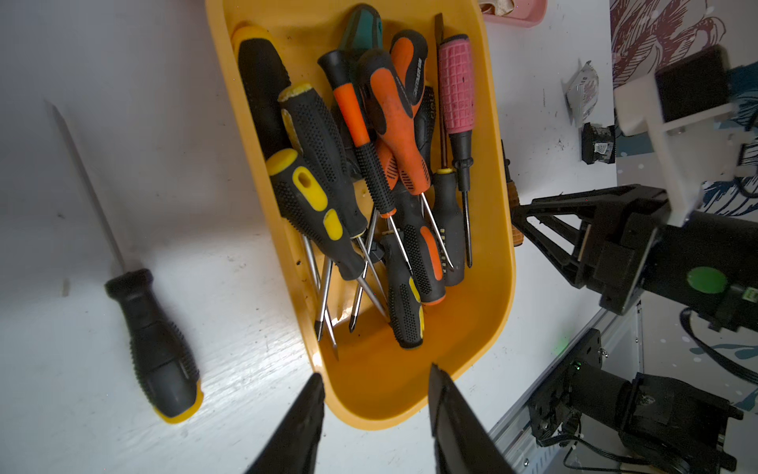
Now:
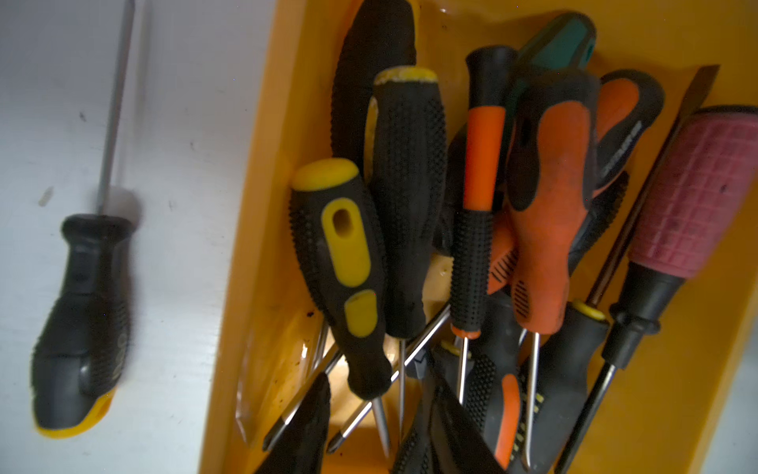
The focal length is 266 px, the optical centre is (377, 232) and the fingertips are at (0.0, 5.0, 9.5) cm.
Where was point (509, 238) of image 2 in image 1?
[387, 151]
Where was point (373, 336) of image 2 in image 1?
[344, 237]
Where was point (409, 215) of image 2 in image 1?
[332, 162]
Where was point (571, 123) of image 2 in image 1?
[384, 80]
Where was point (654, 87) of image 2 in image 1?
[418, 36]
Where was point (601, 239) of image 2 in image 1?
[434, 129]
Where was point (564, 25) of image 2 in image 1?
[360, 17]
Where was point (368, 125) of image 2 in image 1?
[287, 125]
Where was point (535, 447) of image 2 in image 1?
[452, 257]
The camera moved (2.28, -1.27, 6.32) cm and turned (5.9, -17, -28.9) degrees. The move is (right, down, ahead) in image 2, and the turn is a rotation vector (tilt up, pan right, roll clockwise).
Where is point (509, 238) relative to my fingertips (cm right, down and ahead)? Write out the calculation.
Same point in image 1: (387, 151)
Lens distortion: small, but non-square pixels can throw off triangulation
Depth ≈ 10.1 cm
Right of the camera = (x − centre x) × depth / focal length = (509 − 377) × 10.1 / 266 = 5.0 cm
Down from the camera = (y − centre y) × depth / focal length = (238 − 232) × 10.1 / 266 = 0.2 cm
Offset = (right, down, depth) − fingertips = (5.0, 0.2, 10.1) − (0.0, 5.0, 9.5) = (5.0, -4.8, 0.6) cm
Would closing now pinch that exact spot? no
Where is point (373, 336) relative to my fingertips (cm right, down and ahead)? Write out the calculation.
Same point in image 1: (344, 237)
Lens distortion: small
Corrected for the turn = (344, 237) rotated by (-5.9, 17, 28.9) degrees = (415, 267)
Parallax in y = 267 − 336 = -69 px
Pixels from centre = 267 − 232 = 35 px
Depth = (focal length × move down − pixels from centre × move ahead) / parallax = (266 × (-1.27) − 35 × 6.32) / (-69) = (-337.82 − 221.2) / (-69) = -559.02 / (-69) = 8.1 cm
Right of the camera ≈ -0.1 cm
Down from the camera ≈ 3.0 cm
Offset = (right, down, depth) − fingertips = (-0.1, 3.0, 8.1) − (0.0, 5.0, 9.5) = (-0.1, -2.0, -1.4) cm
Would closing now pinch that exact spot? no
